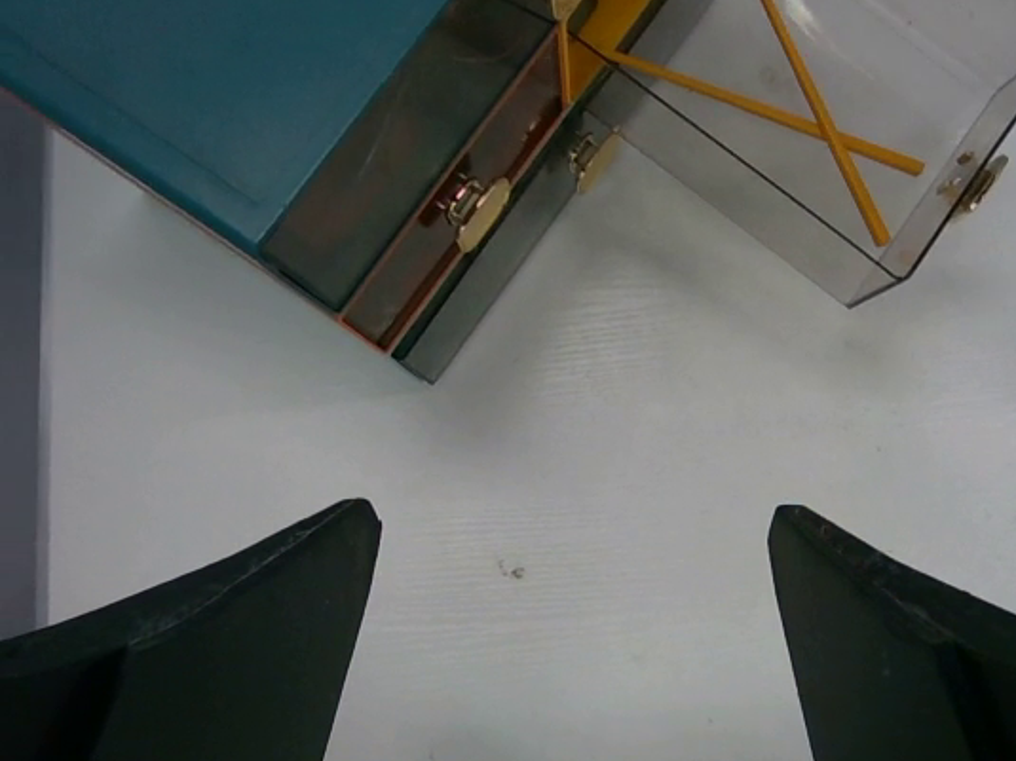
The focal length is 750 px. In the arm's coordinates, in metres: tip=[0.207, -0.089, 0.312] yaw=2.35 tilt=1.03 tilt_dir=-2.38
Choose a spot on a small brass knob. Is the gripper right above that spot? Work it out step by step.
Small brass knob: at (475, 207)
Where the gripper would land: (581, 536)
Offset right in the picture ≈ -0.049 m
Offset up in the picture ≈ 0.147 m
Picture right, in the arm's axes = (cos(yaw), sin(yaw)) = (cos(2.35), sin(2.35)) = (-0.703, 0.711)
Picture up, in the arm's axes = (-sin(yaw), cos(yaw)) = (-0.711, -0.703)
Move = offset right × picture right + offset up × picture up = -0.049 × (-0.703, 0.711) + 0.147 × (-0.711, -0.703) = (-0.070, -0.138) m
Target = tip + move = (0.207, -0.089) + (-0.070, -0.138) = (0.137, -0.227) m
Length of the move = √((-0.070)² + (-0.138)²) = 0.155 m
Lined up (within 0.02 m)? 0.155 ≥ 0.02, so no
